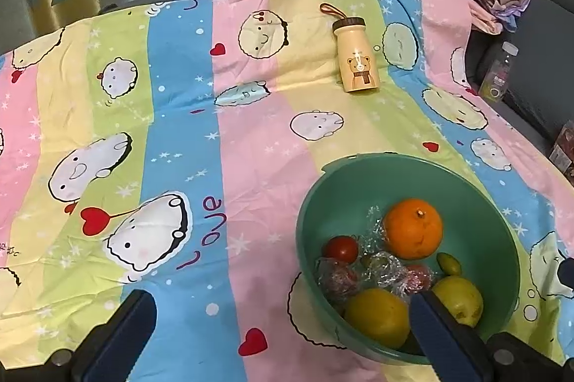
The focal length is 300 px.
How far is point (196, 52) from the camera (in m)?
0.480
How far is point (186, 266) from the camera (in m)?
0.294
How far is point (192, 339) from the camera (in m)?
0.256
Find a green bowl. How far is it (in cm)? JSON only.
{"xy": [352, 185], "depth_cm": 29.6}
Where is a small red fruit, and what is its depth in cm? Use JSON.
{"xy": [341, 248], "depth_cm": 28.6}
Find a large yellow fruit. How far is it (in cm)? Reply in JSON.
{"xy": [462, 298], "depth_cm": 21.8}
